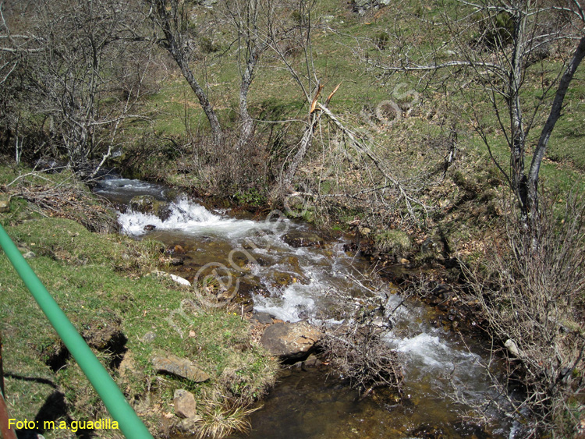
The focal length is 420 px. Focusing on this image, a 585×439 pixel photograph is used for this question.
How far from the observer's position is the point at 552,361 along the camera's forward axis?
4.45 m

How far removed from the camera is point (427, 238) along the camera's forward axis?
9172 millimetres

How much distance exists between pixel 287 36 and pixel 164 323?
8027 millimetres

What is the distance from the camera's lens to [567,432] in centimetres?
417

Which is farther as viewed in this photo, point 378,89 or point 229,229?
point 378,89

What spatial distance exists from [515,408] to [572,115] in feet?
30.2

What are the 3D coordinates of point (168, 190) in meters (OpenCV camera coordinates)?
(-3.40, -0.79, 11.57)

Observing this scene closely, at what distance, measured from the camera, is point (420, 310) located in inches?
288

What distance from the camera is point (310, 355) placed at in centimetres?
603

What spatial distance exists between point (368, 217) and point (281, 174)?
92.1 inches

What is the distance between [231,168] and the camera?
11.4 metres

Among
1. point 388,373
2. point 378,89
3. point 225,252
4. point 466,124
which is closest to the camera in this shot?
point 388,373

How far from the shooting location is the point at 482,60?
5941 millimetres

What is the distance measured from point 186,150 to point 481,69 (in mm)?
8608

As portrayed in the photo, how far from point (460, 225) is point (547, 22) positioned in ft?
13.7

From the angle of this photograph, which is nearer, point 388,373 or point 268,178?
point 388,373

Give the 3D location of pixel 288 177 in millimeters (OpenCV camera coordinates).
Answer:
(-88, -1056, 10633)

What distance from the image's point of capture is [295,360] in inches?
235

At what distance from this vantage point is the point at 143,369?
482cm

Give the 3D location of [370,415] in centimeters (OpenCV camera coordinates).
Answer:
(93, 234, 505)

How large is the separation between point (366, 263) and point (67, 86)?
7.83 meters

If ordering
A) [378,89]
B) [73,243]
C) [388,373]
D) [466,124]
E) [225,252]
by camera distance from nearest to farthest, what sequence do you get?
[388,373], [73,243], [225,252], [466,124], [378,89]

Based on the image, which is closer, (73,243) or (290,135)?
(73,243)
